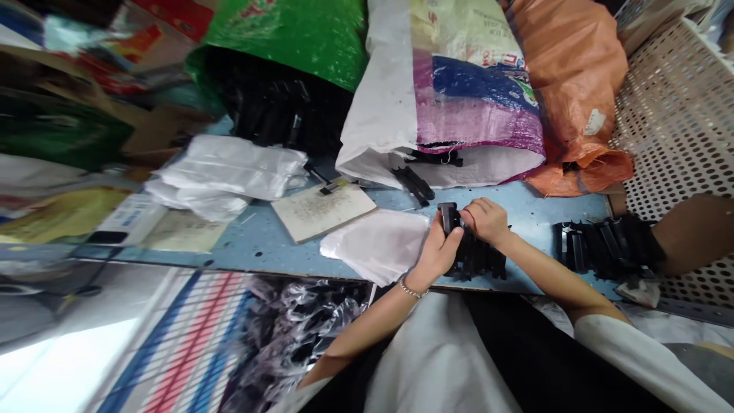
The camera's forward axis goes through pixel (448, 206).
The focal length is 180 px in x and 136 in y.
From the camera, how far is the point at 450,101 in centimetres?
34.5

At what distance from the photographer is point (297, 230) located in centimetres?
41.0

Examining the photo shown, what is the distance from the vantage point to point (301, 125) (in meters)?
0.456

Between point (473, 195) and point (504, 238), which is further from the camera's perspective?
point (473, 195)

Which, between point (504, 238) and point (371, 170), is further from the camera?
point (371, 170)

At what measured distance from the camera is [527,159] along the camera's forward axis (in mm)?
479

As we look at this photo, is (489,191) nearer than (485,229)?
No

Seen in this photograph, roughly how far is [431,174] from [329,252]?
36.1 cm

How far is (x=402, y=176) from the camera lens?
1.602ft

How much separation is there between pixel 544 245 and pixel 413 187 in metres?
0.400

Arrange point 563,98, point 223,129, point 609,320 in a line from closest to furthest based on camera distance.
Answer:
point 609,320 → point 563,98 → point 223,129

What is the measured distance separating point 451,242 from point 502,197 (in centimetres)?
30.2

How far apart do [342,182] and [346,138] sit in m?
0.146

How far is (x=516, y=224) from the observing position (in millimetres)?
489

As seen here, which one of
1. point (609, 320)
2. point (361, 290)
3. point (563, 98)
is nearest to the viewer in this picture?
point (609, 320)

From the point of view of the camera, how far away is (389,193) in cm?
49.0

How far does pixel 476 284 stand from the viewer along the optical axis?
417 millimetres

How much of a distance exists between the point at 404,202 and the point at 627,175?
659 millimetres

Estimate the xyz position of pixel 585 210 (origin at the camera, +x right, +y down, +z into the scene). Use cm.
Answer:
(40.9, 1.5, 54.0)

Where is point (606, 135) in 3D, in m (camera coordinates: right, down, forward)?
(0.499, -0.301, 0.574)

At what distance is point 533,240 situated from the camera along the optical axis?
1.561ft

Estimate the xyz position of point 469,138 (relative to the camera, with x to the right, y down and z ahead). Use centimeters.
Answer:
(4.3, -18.5, 37.1)

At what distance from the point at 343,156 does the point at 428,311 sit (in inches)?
17.75
